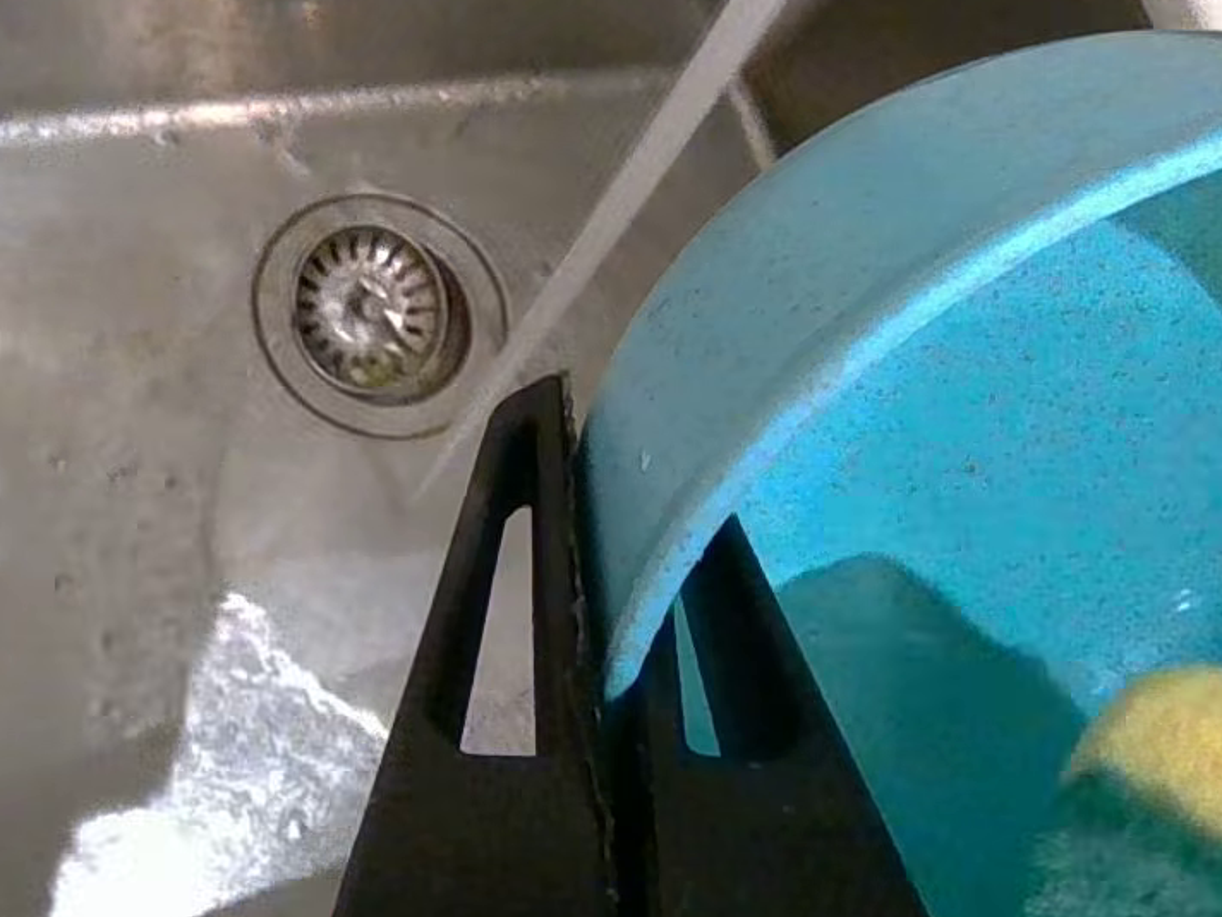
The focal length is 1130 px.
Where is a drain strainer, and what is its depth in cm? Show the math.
Position in the image: (378, 303)
Opposite edges: (268, 244), (464, 370)
Apparent size = √((464 - 268)² + (370 - 244)²) = 233 px
Physical size ≈ 10.2 cm
Distance = focal length · physical size / apparent size = 1130 · 10.2 / 233 = 49.5 cm
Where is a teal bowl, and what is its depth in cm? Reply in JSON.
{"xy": [1095, 358], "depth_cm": 15.5}
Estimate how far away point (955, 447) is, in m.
0.16
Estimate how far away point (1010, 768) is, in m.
0.17
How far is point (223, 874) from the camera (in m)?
0.41
